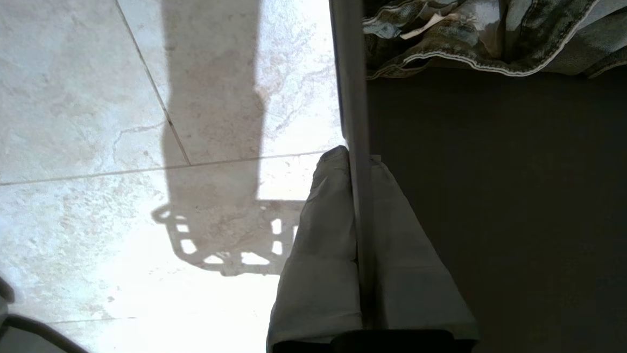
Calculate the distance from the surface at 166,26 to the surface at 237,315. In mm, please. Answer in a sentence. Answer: The estimated distance from the surface at 237,315 to the surface at 166,26 is 515 mm.
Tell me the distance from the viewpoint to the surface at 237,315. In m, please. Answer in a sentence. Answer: In camera coordinates, the surface at 237,315 has a depth of 0.657 m.
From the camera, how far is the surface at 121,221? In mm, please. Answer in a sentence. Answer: The range from the camera to the surface at 121,221 is 509 mm.
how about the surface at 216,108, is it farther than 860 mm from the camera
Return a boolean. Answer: False
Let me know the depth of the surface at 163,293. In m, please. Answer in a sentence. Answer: Looking through the camera, the surface at 163,293 is about 0.618 m away.
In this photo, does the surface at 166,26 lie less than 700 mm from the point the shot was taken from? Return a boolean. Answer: True
